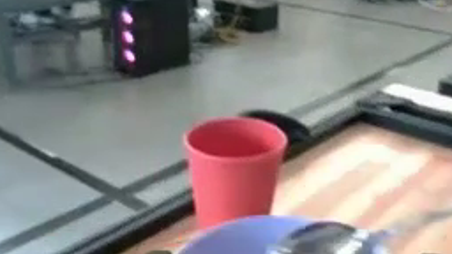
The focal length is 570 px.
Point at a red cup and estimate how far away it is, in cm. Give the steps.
Pixel: (246, 161)
Endpoints: (191, 176), (279, 162)
Apparent size = sqrt((279 - 191)**2 + (176 - 162)**2) = 89 px
Actual size ~ 7.1 cm
Distance from the camera = focal length * actual size / apparent size = 570 * 7.1 / 89 = 45.5 cm
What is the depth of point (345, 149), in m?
0.74
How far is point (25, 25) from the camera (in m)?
3.74
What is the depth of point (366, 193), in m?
0.64
